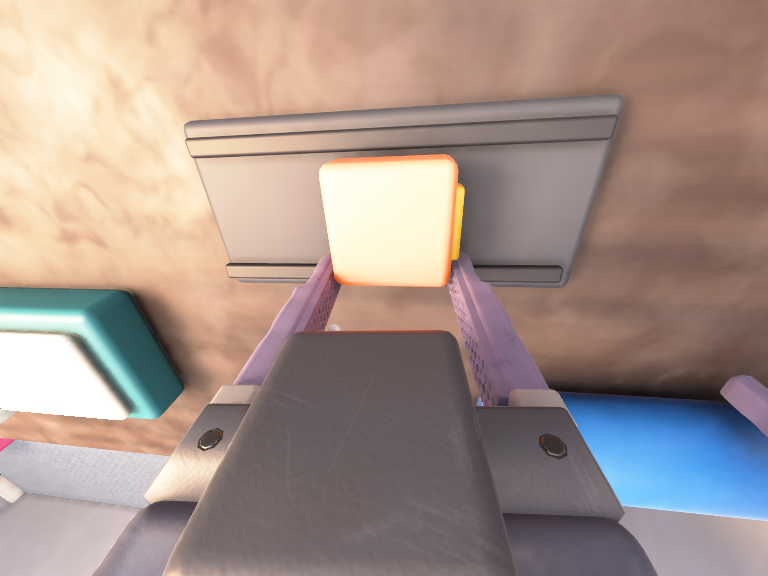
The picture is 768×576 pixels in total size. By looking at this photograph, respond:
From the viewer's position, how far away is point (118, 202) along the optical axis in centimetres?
19.2

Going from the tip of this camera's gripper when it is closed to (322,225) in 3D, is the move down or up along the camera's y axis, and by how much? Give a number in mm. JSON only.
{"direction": "up", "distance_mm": 24}

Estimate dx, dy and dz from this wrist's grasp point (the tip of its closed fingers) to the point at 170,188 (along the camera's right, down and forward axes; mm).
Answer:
(-143, -51, 14)

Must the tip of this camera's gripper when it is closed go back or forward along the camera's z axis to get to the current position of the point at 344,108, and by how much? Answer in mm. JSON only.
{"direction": "back", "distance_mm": 20}

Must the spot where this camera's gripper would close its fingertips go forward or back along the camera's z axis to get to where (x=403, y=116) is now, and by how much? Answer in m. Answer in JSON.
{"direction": "back", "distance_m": 0.031}

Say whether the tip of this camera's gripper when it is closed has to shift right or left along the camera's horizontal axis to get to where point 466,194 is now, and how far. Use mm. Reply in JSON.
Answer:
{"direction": "right", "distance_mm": 39}

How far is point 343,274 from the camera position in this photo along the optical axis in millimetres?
143

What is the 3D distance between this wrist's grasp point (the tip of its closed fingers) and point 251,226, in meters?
0.092

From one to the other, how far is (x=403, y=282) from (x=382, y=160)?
5.7 centimetres

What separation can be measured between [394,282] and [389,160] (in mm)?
56

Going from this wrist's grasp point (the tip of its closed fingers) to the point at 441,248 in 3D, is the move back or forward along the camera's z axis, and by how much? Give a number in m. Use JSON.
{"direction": "back", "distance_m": 0.038}

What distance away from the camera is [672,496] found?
0.556ft

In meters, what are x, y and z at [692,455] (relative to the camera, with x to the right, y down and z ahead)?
(0.185, 0.100, 0.169)

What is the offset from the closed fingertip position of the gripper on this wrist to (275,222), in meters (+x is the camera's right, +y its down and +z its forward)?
(-0.072, -0.027, 0.004)

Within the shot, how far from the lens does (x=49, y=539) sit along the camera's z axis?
2.312 metres

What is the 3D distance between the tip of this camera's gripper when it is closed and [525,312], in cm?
10.2

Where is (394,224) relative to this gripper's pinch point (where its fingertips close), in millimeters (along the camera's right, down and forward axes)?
(-1, -15, -41)

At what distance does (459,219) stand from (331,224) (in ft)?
0.194

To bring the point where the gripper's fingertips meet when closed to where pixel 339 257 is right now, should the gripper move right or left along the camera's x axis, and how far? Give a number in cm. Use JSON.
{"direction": "left", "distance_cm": 2.7}

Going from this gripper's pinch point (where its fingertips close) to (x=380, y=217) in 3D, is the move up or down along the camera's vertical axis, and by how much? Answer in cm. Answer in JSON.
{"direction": "up", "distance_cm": 1.8}
